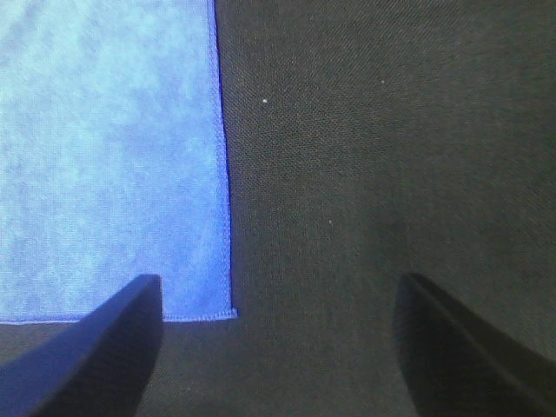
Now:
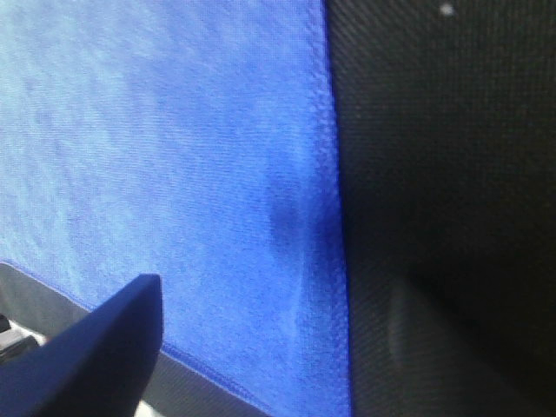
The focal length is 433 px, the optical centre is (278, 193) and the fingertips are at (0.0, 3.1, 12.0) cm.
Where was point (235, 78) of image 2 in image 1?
[176, 129]
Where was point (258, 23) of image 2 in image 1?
[190, 105]
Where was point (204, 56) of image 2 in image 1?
[159, 121]
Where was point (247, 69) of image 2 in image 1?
[183, 125]
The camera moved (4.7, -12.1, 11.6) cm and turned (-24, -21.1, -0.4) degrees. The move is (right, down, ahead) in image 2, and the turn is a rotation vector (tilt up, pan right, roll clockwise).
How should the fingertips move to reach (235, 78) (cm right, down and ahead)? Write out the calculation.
Same point in image 1: (176, 129)
Lens distortion: small
Without the rotation = (176, 129) rotated by (24, 21.1, 0.4) degrees = (338, -81)
Parallax in y = -81 − 78 = -159 px
Pixels from centre = -81 − 193 = -274 px
Depth = (focal length × move down − pixels from centre × move ahead) ÷ parallax = (433 × (-12.1) − (-274) × 11.6) ÷ (-159) = (-5239.3 − (-3178.4)) ÷ (-159) = -2060.9 ÷ (-159) = 13.0 cm
Right of the camera = (x − centre x) × depth ÷ focal length = (235 − 278) × 13.0 ÷ 433 = -1.3 cm
Down from the camera = (y − centre y) × depth ÷ focal length = (78 − 193) × 13.0 ÷ 433 = -3.5 cm
From the fingertips = (right, down, depth) − fingertips = (-1.3, -3.5, 13.0) − (0.0, 3.1, 12.0) = (-1.3, -6.6, 1.0) cm
Is that point where the fingertips would close? no
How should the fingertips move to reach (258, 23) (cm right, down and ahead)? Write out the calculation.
Same point in image 1: (190, 105)
Lens distortion: small
Without the rotation = (190, 105) rotated by (24, 21.1, 0.4) degrees = (354, -116)
Parallax in y = -116 − 23 = -139 px
Pixels from centre = -116 − 193 = -309 px
Depth = (focal length × move down − pixels from centre × move ahead) ÷ parallax = (433 × (-12.1) − (-309) × 11.6) ÷ (-139) = (-5239.3 − (-3584.4)) ÷ (-139) = -1654.9 ÷ (-139) = 11.9 cm
Right of the camera = (x − centre x) × depth ÷ focal length = (258 − 278) × 11.9 ÷ 433 = -0.5 cm
Down from the camera = (y − centre y) × depth ÷ focal length = (23 − 193) × 11.9 ÷ 433 = -4.7 cm
From the fingertips = (right, down, depth) − fingertips = (-0.5, -4.7, 11.9) − (0.0, 3.1, 12.0) = (-0.5, -7.8, -0.1) cm
Is that point where the fingertips would close? no
